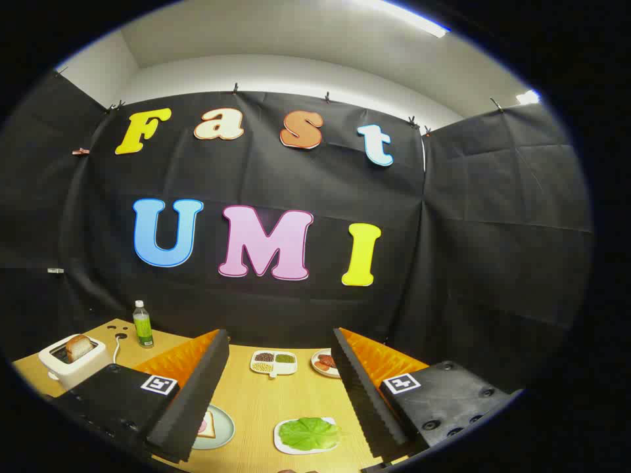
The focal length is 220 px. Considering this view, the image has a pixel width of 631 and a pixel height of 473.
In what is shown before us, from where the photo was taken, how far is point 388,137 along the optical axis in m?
0.961

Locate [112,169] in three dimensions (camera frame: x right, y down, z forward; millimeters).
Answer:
(-954, -401, 636)

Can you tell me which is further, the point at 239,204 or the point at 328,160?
the point at 328,160

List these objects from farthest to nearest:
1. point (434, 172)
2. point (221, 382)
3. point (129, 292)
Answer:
point (434, 172) → point (129, 292) → point (221, 382)

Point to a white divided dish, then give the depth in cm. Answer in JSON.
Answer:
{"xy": [274, 362], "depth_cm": 59.7}

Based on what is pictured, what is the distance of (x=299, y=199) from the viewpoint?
2.760ft

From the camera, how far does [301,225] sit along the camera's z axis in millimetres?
838

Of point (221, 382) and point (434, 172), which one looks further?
point (434, 172)

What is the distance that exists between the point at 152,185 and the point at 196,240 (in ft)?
1.162

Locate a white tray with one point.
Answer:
[282,447]

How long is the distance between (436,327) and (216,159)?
1240 mm

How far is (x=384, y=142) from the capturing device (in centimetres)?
95.5

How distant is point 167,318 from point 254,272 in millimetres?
465

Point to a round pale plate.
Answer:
[223, 427]

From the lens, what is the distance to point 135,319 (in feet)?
1.612

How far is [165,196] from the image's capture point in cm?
71.5

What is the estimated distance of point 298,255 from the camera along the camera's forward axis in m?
0.833

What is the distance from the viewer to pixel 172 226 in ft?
2.366

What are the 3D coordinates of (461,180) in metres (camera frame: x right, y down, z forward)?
(0.694, -0.300, 0.812)

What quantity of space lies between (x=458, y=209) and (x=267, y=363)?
1.035 meters
